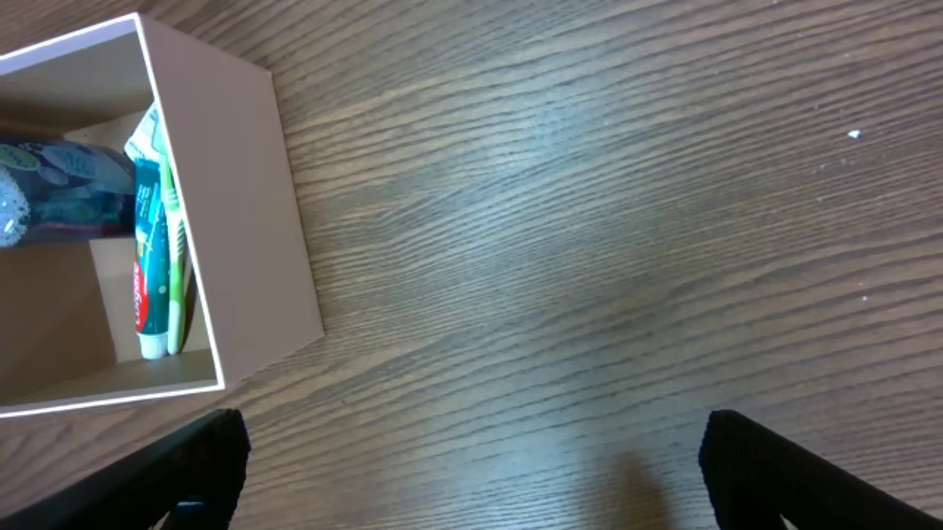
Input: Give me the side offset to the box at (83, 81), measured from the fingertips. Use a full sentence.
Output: The left/right displacement of the box at (83, 81) relative to the tool tip is 229 millimetres left.
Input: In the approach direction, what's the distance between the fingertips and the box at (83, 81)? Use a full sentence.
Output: The axial distance from the jaws to the box at (83, 81) is 226 millimetres.
